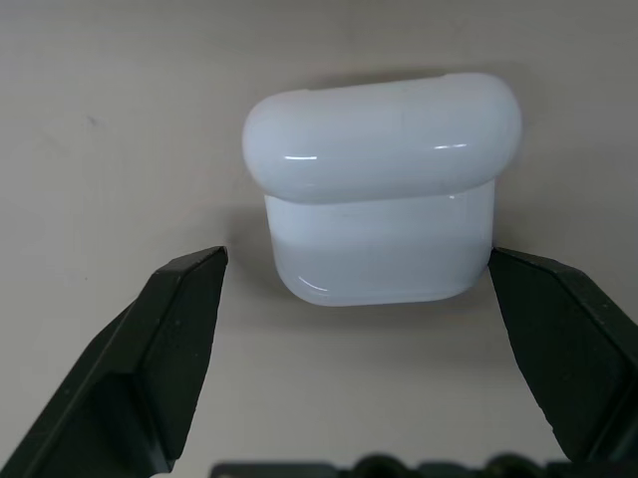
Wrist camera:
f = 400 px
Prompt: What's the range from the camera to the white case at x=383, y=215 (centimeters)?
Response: 8.2

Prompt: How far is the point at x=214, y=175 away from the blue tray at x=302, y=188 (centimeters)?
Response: Blue tray not visible.

